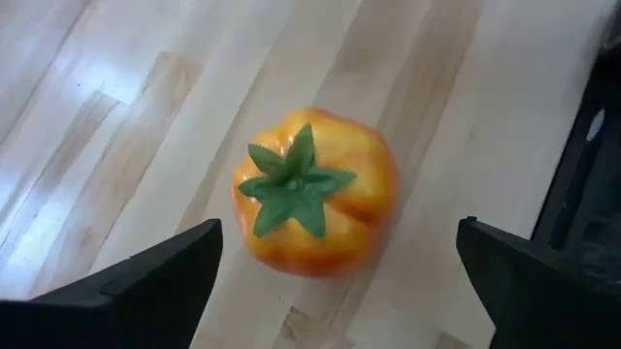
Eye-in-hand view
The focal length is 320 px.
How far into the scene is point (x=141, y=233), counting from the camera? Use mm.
208mm
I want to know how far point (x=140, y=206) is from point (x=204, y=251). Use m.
0.149m
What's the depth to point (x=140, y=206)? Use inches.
8.4in
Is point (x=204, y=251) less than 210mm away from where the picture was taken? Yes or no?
yes
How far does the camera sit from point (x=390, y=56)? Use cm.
19.9cm
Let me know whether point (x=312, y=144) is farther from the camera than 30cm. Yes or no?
no
